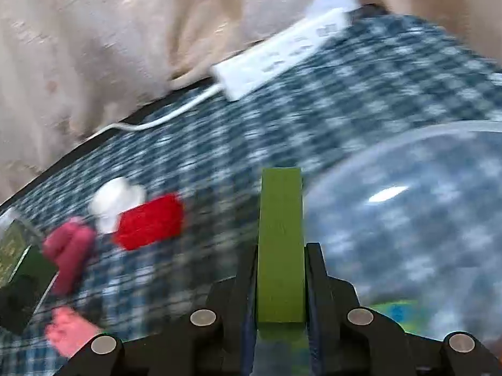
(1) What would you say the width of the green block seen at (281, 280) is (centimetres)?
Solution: 1.4 centimetres
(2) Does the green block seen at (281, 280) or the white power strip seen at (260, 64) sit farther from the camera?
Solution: the white power strip
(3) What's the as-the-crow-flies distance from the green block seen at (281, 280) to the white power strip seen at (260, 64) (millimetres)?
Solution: 327 millimetres
